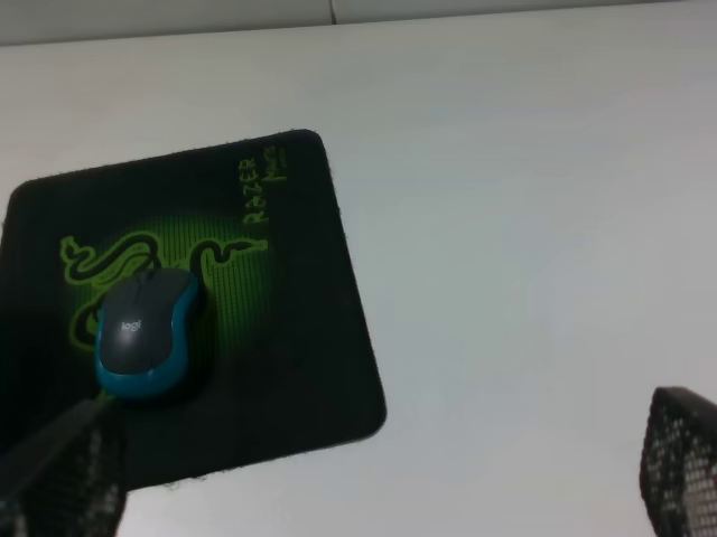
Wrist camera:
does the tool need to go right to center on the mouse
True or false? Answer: false
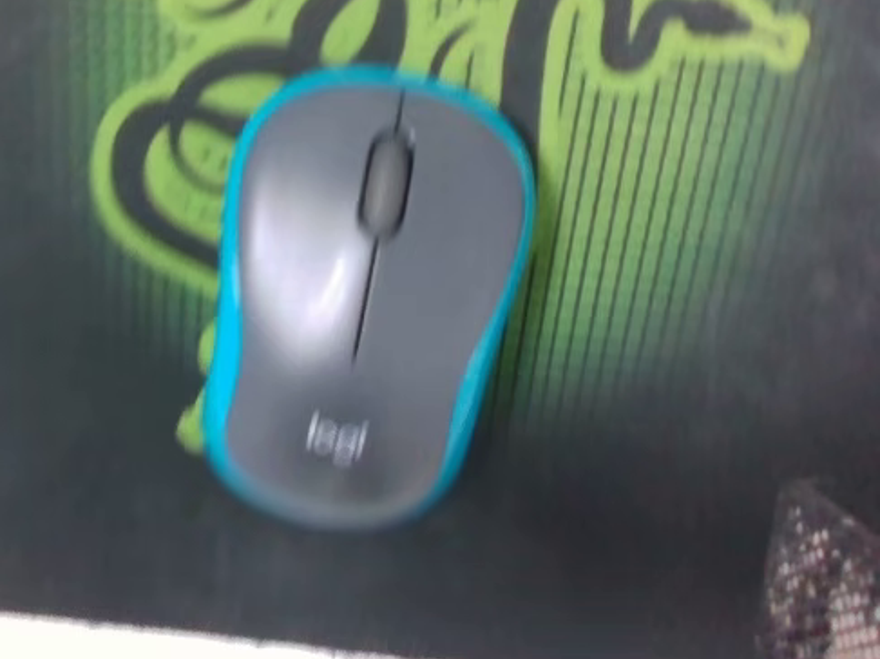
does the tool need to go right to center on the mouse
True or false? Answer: true
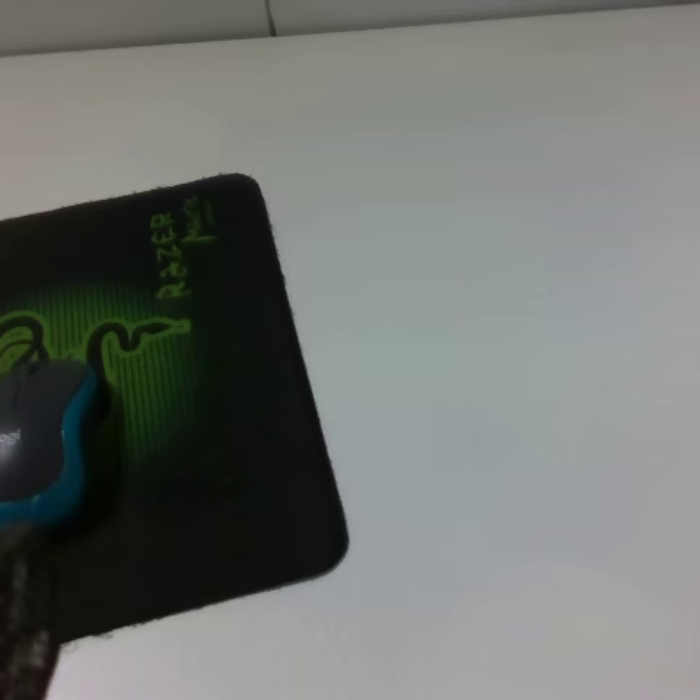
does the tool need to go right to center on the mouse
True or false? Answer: false
